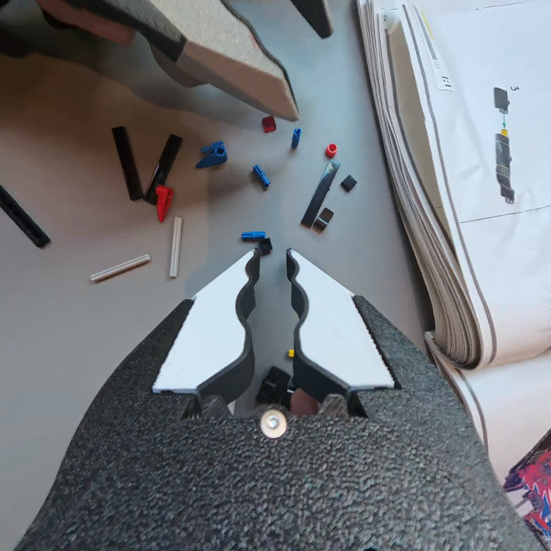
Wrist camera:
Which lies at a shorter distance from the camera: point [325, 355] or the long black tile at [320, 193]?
point [325, 355]

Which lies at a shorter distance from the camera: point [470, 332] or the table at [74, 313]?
point [470, 332]

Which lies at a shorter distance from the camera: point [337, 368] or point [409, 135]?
point [337, 368]

